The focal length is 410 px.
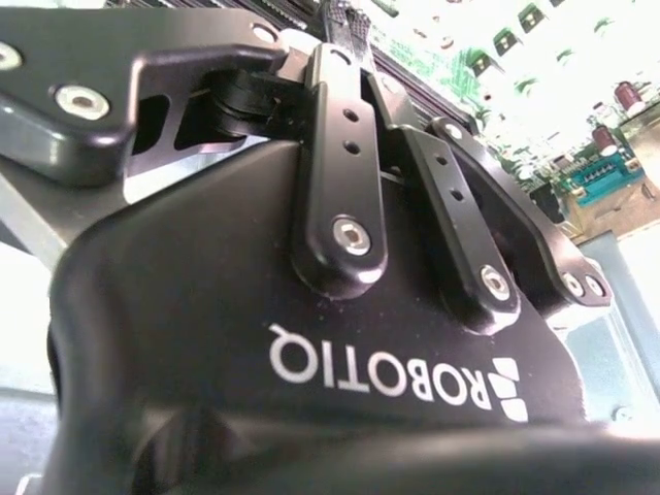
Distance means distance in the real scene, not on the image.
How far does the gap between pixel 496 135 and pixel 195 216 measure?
5.93 inches

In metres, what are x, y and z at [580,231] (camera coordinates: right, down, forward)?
(0.123, -0.007, 0.198)

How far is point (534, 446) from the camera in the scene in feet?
0.230

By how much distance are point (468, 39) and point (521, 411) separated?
126 mm

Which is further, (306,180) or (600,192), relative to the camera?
(600,192)

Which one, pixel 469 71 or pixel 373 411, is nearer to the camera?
pixel 373 411

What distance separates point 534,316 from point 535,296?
1.0 centimetres

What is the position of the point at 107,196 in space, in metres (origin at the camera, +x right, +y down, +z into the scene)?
(-0.048, -0.011, 0.090)

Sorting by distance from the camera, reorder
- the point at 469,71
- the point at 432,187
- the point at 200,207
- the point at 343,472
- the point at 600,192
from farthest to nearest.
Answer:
the point at 600,192, the point at 469,71, the point at 432,187, the point at 200,207, the point at 343,472

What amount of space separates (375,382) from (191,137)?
93 mm

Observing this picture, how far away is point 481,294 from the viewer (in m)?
0.089

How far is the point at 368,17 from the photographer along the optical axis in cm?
14.0

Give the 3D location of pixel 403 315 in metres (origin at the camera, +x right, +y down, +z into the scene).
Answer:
(0.016, 0.015, 0.087)

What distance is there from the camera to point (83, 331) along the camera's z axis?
0.062m

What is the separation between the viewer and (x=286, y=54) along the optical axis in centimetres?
13.1

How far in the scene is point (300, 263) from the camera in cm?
8.0

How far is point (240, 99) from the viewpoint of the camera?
0.129m

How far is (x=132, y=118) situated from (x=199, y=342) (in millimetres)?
53

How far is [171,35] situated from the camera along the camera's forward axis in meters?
0.107

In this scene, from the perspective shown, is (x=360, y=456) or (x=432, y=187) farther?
(x=432, y=187)

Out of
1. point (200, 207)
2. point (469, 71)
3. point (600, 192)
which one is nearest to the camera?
point (200, 207)

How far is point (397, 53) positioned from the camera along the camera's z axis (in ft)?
0.500

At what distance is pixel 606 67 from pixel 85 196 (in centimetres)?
18.1
